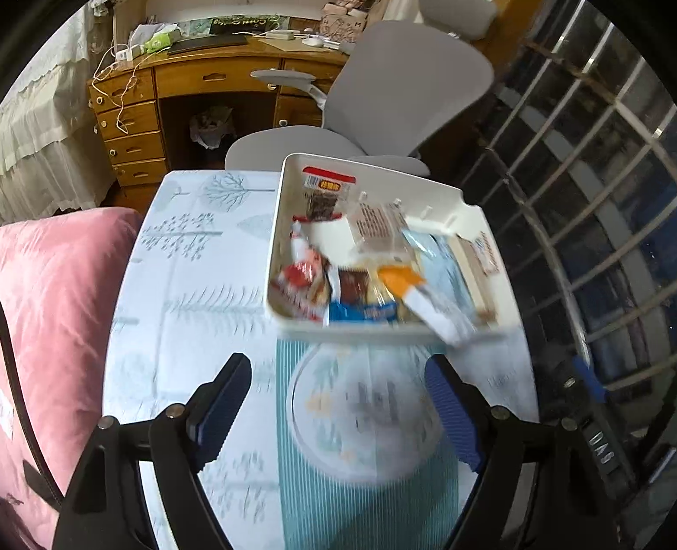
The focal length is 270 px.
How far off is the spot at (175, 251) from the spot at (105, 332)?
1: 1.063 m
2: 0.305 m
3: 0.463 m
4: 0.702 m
2

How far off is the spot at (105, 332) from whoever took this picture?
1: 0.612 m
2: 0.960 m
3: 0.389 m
3

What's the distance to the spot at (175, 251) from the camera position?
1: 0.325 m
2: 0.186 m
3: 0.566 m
1

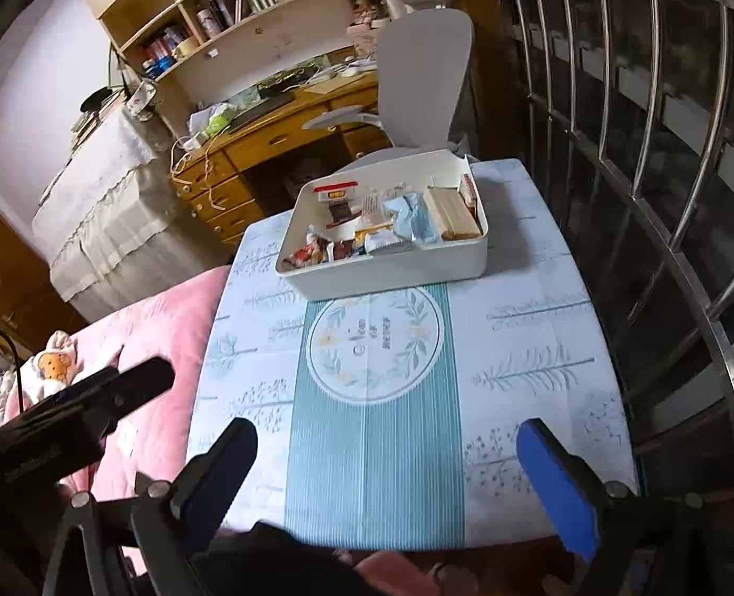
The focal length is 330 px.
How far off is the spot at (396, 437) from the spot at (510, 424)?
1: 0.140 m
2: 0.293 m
1

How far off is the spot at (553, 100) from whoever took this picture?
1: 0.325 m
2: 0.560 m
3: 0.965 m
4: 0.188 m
2

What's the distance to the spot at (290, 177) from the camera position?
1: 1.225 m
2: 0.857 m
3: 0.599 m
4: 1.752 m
4

